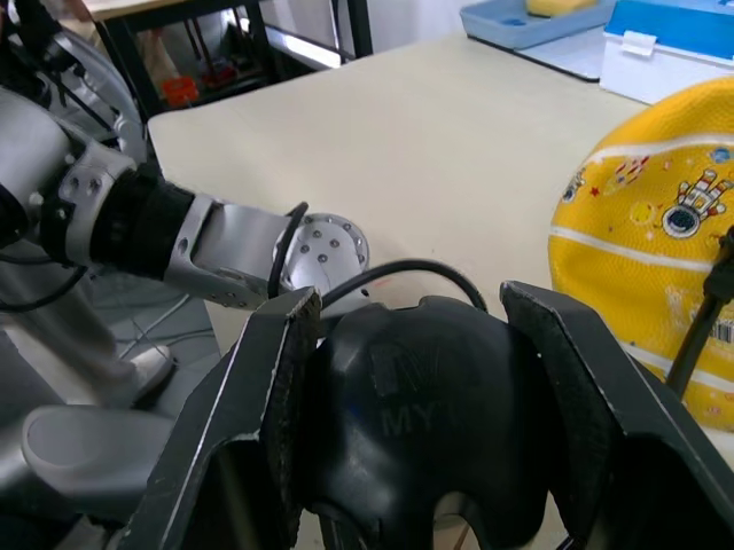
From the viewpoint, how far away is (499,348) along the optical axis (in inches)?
3.01

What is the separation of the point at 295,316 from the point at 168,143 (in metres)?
0.61

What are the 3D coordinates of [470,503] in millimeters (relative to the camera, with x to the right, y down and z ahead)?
(15, 33, 64)

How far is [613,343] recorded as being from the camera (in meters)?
0.07

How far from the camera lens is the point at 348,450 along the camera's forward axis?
0.224ft

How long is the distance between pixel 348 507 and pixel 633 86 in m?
0.60

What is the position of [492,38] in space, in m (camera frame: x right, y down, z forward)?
(0.198, -0.361, 0.701)

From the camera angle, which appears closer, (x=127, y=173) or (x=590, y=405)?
(x=590, y=405)

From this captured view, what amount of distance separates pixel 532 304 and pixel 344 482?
0.147 feet

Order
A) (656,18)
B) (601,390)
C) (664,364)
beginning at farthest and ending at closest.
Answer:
(656,18) > (664,364) > (601,390)

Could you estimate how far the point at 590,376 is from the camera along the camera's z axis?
6.3 centimetres

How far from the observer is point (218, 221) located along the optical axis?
261 mm

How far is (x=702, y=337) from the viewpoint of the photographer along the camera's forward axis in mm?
203

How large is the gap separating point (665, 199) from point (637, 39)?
14.41 inches

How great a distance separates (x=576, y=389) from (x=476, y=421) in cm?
1.5

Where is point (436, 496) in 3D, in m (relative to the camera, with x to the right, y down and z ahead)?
(0.010, 0.032, 0.064)

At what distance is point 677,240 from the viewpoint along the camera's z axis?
22.4cm

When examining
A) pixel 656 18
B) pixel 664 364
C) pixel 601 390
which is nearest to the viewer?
pixel 601 390

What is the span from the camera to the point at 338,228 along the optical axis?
26.1 centimetres

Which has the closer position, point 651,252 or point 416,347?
point 416,347

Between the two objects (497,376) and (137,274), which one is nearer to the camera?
(497,376)

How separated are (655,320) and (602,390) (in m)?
0.20

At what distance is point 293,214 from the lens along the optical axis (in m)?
0.26
